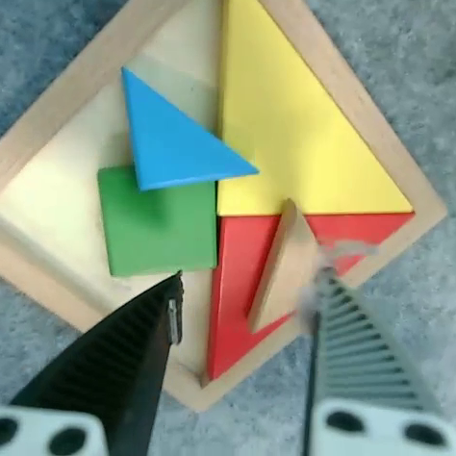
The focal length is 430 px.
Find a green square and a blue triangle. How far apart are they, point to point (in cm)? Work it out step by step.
Green square: at (159, 230), depth ~ 13.7 cm
Blue triangle: at (176, 153), depth ~ 12.3 cm
Offset across the image ~ 2.3 cm
Depth offset = 13.7 - 12.3 = 1.4 cm
Distance = sqrt(offset across the image**2 + depth offset**2) = sqrt(2.3**2 + 1.4**2) = 2.7 cm
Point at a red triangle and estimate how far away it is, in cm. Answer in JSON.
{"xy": [246, 237], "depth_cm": 14.4}
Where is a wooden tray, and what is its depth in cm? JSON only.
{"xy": [24, 211], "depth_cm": 13.5}
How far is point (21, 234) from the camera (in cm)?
13.7
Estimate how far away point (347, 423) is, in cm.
7.6
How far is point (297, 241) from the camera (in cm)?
13.9
